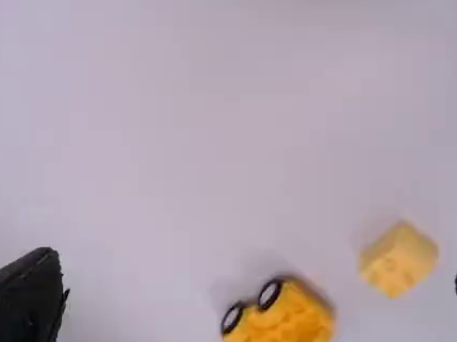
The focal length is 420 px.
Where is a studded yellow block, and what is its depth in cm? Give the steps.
Location: (398, 261)
Opposite edges: (370, 285), (426, 236)
Apparent size = √((426 - 370)² + (285 - 236)²) = 74 px
Real size ≈ 5.1 cm
Distance = focal length × real size / apparent size = 420 × 5.1 / 74 = 28.9 cm
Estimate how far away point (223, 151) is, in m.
0.30
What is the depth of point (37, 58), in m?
0.30
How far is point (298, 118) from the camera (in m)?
0.27
